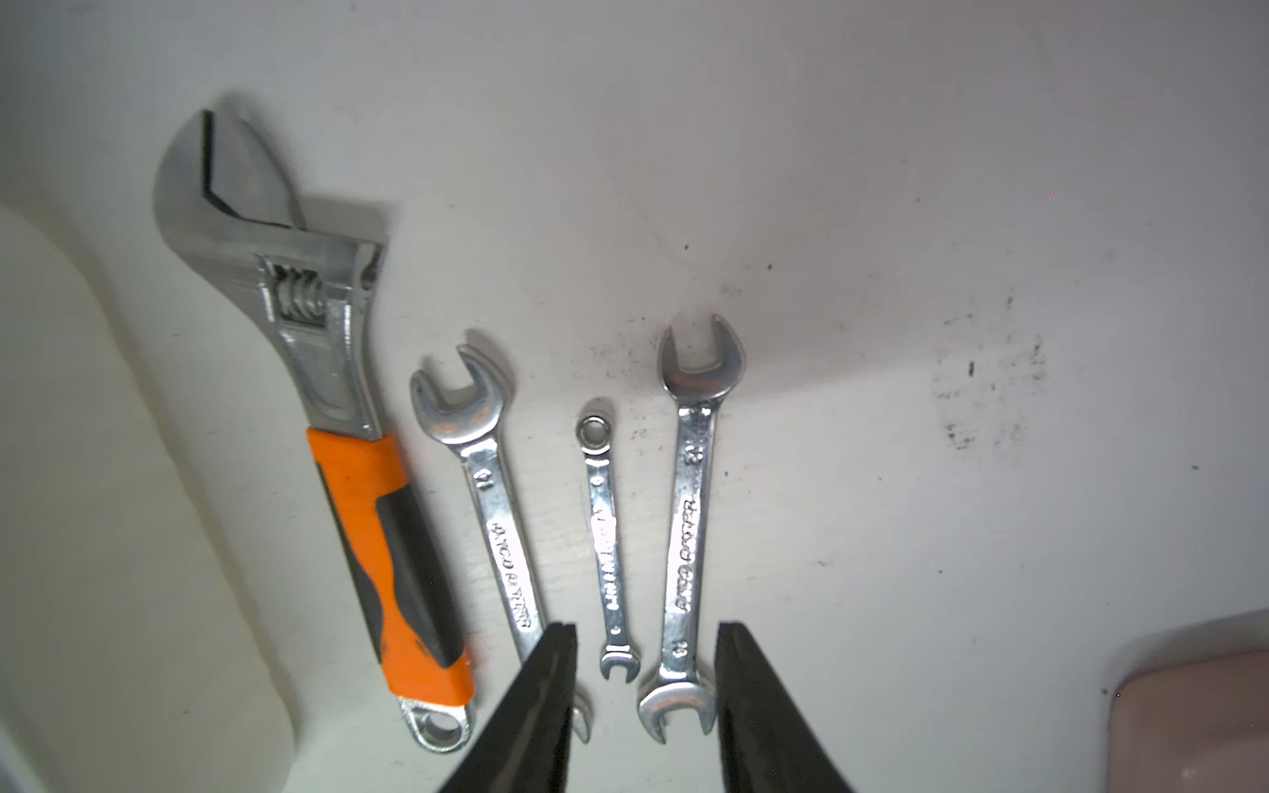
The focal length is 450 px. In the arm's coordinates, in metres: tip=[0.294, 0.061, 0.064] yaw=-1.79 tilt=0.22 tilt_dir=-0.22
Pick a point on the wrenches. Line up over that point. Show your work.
Wrenches: at (689, 507)
Going straight down, the gripper lands at: (637, 511)
Gap right in the image ≈ 0.017 m
Gap up in the image ≈ 0.002 m
Image right, in the arm's axes = (cos(yaw), sin(yaw)) = (cos(-1.79), sin(-1.79)) = (-0.217, -0.976)
Image up, in the arm's axes = (-sin(yaw), cos(yaw)) = (0.976, -0.217)
Move = gap right × image right + gap up × image up = 0.017 × (-0.217, -0.976) + 0.002 × (0.976, -0.217) = (-0.002, -0.017) m
New position = tip + move = (0.294, 0.061) + (-0.002, -0.017) = (0.292, 0.044) m
Distance to move = √((-0.002)² + (-0.017)²) = 0.017 m
Lined up before the move (within 0.02 m)? 0.017 < 0.02, so yes
